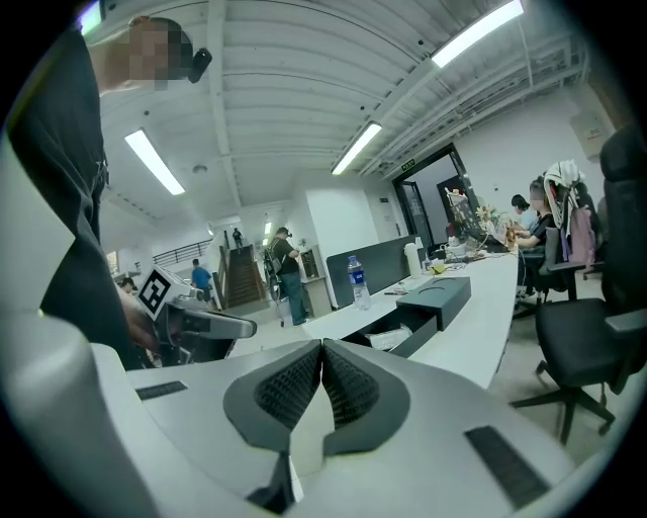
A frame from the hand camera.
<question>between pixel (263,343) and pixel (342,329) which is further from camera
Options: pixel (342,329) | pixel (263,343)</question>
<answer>pixel (263,343)</answer>
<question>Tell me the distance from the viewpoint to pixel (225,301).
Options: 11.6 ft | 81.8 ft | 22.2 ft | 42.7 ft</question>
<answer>11.6 ft</answer>
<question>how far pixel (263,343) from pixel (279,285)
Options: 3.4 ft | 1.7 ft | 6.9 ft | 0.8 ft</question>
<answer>3.4 ft</answer>
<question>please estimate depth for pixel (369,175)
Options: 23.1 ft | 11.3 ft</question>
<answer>11.3 ft</answer>
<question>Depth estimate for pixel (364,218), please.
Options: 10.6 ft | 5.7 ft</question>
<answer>10.6 ft</answer>
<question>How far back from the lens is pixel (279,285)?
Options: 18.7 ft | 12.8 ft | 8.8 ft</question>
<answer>8.8 ft</answer>
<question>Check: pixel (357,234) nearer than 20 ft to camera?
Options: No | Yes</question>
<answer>Yes</answer>
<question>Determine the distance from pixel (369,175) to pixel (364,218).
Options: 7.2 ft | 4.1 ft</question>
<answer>4.1 ft</answer>
